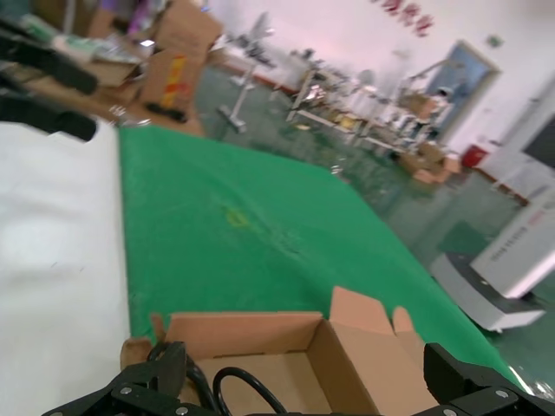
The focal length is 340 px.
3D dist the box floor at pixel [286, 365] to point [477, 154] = 7.15 m
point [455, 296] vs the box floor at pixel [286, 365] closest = the box floor at pixel [286, 365]
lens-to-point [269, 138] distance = 3.55 m
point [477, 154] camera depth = 6.35 m
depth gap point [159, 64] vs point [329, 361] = 1.07 m
